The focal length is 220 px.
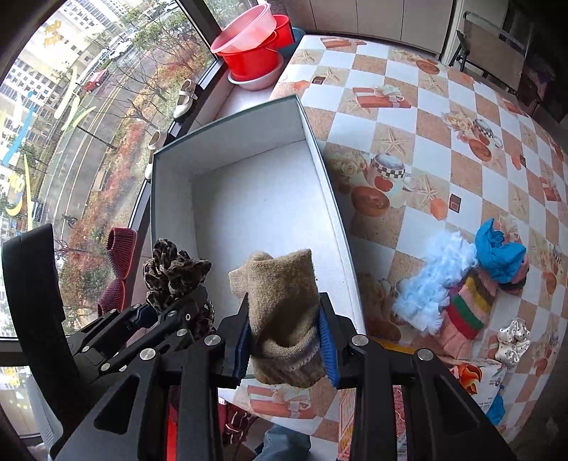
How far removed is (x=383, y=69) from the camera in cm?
28.5

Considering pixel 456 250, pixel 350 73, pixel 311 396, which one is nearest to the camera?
pixel 456 250

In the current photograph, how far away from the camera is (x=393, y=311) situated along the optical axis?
0.787 ft

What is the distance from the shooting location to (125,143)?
1.800 meters

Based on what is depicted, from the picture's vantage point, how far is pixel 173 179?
26.8 centimetres

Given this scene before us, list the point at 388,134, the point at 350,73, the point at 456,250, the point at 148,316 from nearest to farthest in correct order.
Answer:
the point at 148,316 → the point at 456,250 → the point at 388,134 → the point at 350,73

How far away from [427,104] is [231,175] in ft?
1.171

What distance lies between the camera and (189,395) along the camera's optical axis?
0.048 m

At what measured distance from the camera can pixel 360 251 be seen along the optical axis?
261 millimetres

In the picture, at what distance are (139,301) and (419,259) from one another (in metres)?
1.141

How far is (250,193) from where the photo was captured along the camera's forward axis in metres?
0.302

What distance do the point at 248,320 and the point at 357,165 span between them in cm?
25.8

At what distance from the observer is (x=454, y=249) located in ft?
0.657

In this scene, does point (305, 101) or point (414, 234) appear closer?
point (414, 234)

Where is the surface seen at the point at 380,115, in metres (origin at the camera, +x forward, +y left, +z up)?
(0.278, -0.147, 0.199)

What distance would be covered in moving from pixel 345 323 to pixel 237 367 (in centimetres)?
5.0

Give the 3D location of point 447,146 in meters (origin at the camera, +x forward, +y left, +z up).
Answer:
(0.249, -0.251, 0.150)

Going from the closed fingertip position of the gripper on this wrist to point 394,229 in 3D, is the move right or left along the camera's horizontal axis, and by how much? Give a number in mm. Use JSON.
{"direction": "right", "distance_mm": 136}

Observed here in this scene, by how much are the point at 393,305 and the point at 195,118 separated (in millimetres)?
1140

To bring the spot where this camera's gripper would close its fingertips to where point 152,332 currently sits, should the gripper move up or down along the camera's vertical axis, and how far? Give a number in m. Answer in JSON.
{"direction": "down", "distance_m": 0.019}

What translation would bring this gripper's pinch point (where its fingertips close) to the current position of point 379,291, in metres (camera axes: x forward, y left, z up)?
(0.119, -0.114, -0.024)

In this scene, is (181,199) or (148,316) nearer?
(148,316)

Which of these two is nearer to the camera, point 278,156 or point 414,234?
point 414,234

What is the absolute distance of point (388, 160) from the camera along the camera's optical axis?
0.268m

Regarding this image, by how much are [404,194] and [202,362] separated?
289 millimetres

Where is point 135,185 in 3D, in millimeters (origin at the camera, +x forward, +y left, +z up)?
(1649, 1411, 533)

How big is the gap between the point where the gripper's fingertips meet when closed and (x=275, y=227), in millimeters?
167
